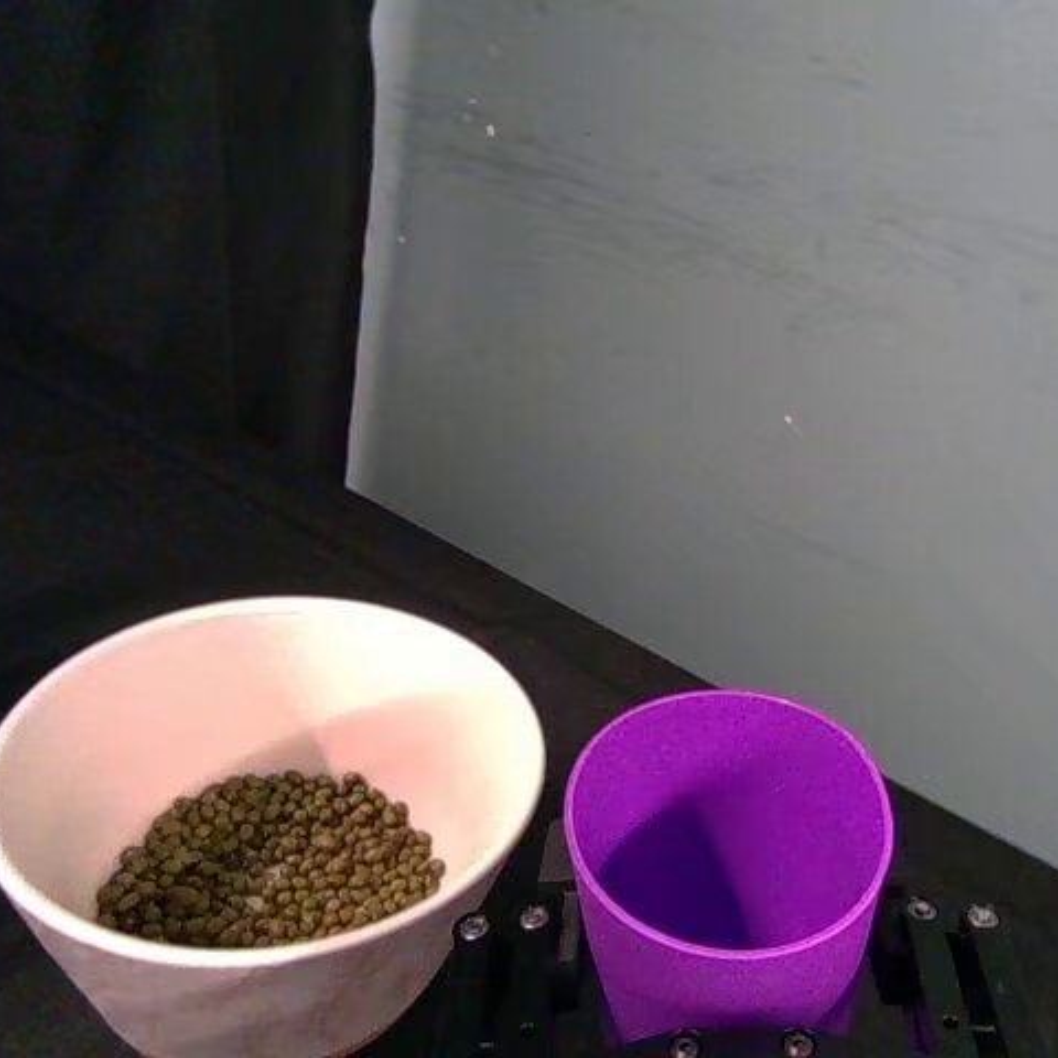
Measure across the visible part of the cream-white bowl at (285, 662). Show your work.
Actual span: about 13.1 cm
Edge pixels: (66, 975), (471, 641)
Apparent span = sqrt((471 - 66)^2 + (975 - 641)^2) = 525 px
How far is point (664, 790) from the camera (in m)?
0.163
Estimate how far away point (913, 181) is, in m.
0.588
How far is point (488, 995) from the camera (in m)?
0.123
